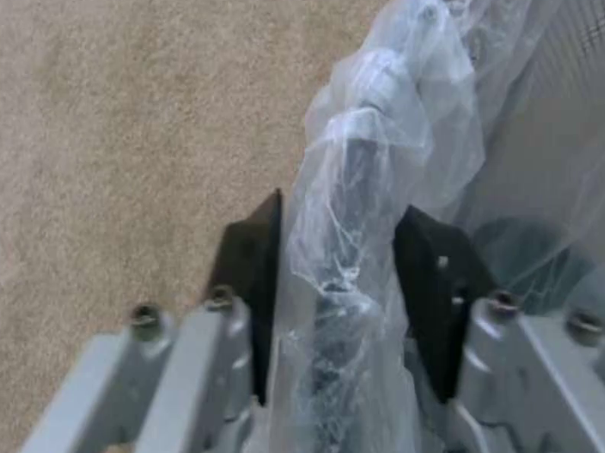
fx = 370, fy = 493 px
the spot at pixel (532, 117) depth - 174 mm.
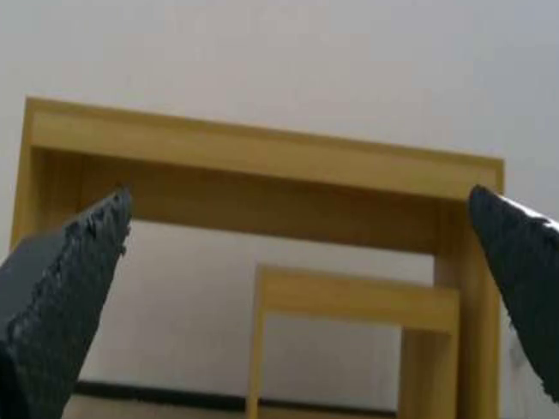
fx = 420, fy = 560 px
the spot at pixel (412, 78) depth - 1810 mm.
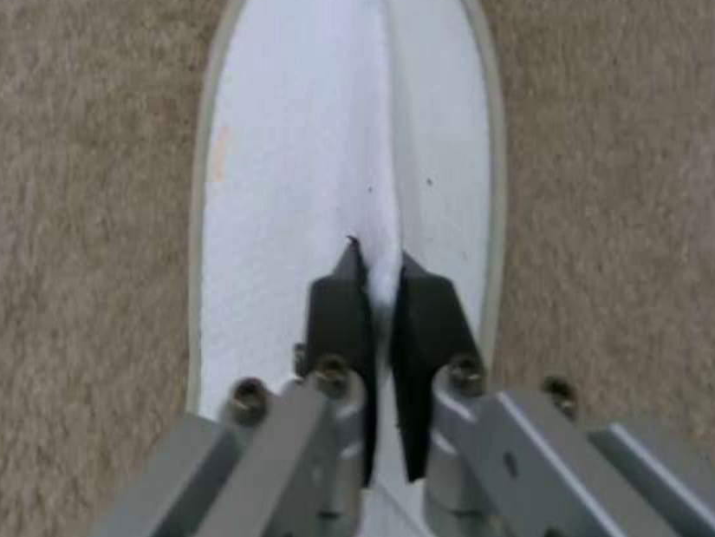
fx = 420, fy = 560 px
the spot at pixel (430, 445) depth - 97 mm.
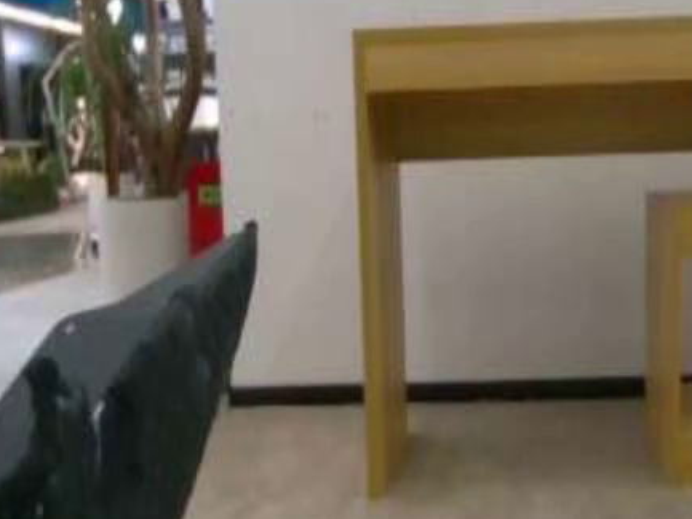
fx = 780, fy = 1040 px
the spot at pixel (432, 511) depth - 1569 mm.
